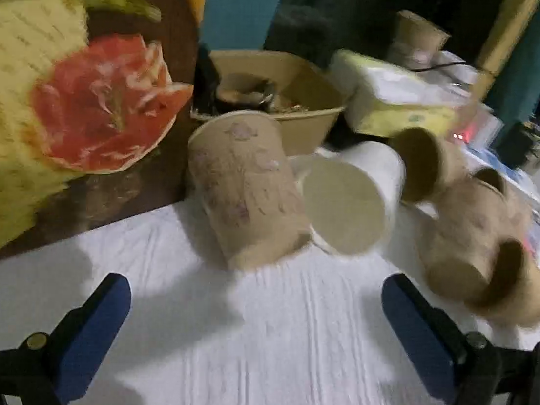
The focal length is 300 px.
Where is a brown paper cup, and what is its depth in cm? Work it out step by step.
Pixel: (240, 170)
Edges: (224, 115), (270, 263)
Size in pixels = √((270 − 224)² + (263 − 115)²) = 155 px
Physical size ≈ 10.9 cm
Distance = focal length × physical size / size in pixels = 300 × 10.9 / 155 = 21.1 cm
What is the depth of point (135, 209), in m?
0.215
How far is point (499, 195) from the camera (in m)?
0.232
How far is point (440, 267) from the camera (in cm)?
21.5
